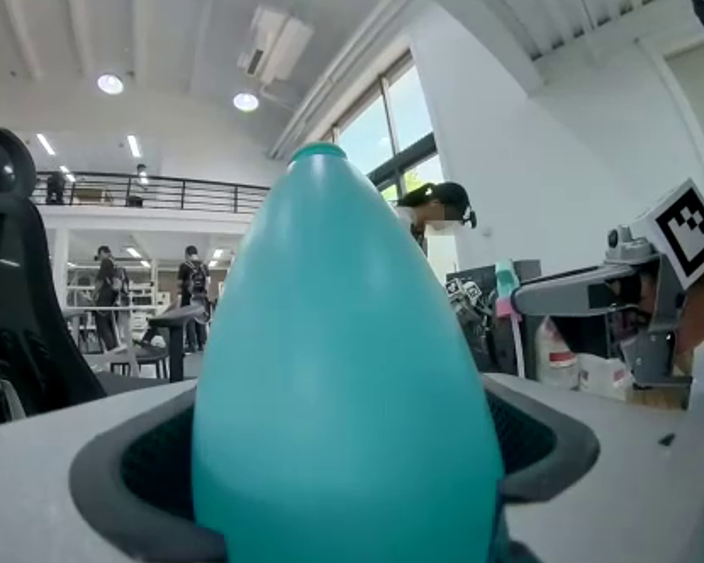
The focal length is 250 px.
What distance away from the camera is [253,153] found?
5790 millimetres

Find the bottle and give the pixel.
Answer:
(348, 451)

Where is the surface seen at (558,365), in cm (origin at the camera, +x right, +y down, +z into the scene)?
(127.3, 54.8, 131.9)

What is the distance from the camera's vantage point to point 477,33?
1.148 meters

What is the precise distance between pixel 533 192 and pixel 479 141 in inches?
31.85

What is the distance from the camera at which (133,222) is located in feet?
13.433

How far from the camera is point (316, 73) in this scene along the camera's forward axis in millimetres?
4173

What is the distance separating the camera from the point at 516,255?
2183 millimetres

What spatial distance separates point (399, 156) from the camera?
3540 millimetres

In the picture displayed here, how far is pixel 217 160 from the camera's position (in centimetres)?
529.0

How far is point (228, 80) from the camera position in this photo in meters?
4.217

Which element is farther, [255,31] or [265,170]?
[265,170]

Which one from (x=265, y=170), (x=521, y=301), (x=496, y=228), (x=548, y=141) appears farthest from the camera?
(x=265, y=170)

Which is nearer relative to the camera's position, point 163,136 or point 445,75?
point 445,75

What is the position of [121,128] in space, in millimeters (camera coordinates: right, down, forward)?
(-5140, -3270, 3848)

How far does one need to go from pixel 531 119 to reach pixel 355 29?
10.859ft

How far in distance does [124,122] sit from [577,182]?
7790 millimetres

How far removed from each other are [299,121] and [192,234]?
3565mm
